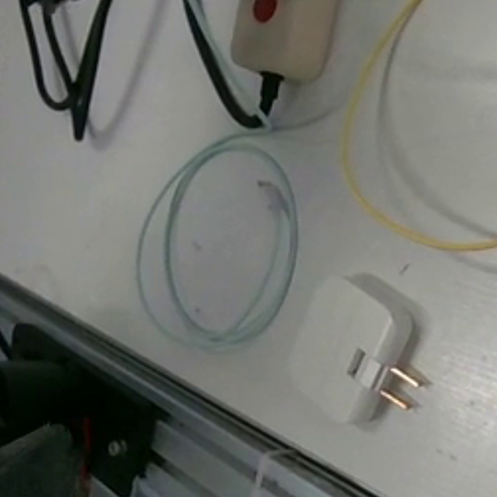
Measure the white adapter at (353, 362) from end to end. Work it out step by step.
Real span ≈ 7.0 cm
Opposite edges: (343, 279), (361, 422)
Span in pixels = √((361 − 343)² + (422 − 279)²) = 144 px
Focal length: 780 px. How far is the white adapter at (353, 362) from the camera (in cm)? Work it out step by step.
Depth = focal length × real span / span in pixels = 780 × 7.0 / 144 = 37.9 cm
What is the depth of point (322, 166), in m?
0.413
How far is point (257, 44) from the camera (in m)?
0.408
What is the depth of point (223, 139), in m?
0.470
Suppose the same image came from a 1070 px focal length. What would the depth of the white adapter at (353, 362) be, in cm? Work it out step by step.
Depth = focal length × real span / span in pixels = 1070 × 7.0 / 144 = 52.0 cm
